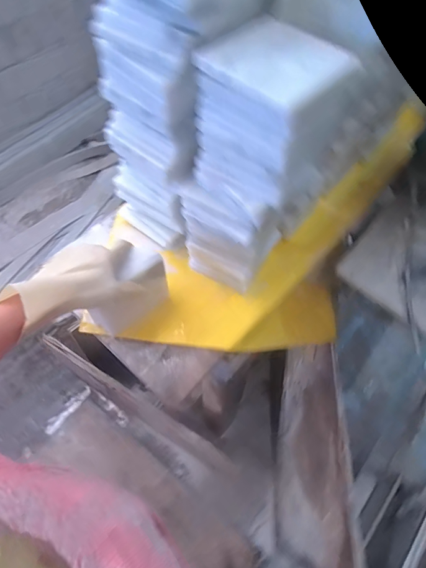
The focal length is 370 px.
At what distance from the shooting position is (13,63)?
124.7cm

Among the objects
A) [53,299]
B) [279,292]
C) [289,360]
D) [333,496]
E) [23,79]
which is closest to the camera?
[53,299]

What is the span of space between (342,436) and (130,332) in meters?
0.400

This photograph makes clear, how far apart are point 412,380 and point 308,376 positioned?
20.07 inches

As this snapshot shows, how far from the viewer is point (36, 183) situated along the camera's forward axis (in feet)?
4.499

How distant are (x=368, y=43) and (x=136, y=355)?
0.445m

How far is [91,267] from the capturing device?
418mm

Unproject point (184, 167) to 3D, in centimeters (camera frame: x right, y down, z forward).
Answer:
(-3.4, -14.2, 44.8)

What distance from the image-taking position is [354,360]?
4.380 feet

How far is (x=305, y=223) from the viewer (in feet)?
2.109

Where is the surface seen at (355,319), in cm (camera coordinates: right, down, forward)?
(55.3, 13.6, 142.9)

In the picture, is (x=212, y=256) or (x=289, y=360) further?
(x=289, y=360)

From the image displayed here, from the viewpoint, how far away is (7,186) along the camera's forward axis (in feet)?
4.288

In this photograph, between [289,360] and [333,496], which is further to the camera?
[289,360]

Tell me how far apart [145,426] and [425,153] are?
1.049m

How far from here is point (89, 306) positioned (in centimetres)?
41.8

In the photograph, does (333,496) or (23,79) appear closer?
(333,496)

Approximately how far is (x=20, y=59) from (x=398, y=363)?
1675mm

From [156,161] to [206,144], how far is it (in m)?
0.076

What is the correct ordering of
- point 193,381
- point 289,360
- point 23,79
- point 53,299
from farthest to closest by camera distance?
1. point 23,79
2. point 289,360
3. point 193,381
4. point 53,299

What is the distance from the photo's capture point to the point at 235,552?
1017 millimetres

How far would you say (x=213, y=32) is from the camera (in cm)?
31.9

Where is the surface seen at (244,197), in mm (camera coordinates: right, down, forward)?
(34, -93, 397)
